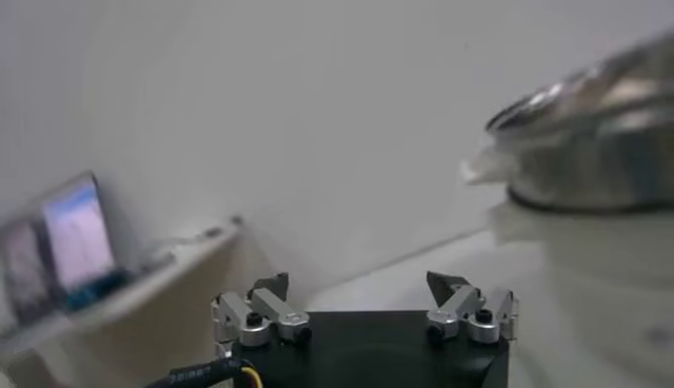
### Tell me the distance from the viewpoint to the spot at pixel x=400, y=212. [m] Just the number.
0.691

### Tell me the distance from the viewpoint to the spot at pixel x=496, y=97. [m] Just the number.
0.610

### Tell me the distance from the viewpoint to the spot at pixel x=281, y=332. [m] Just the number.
0.154

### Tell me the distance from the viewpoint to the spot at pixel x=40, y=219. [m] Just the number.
0.832

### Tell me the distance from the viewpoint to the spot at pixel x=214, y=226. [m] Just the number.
0.780

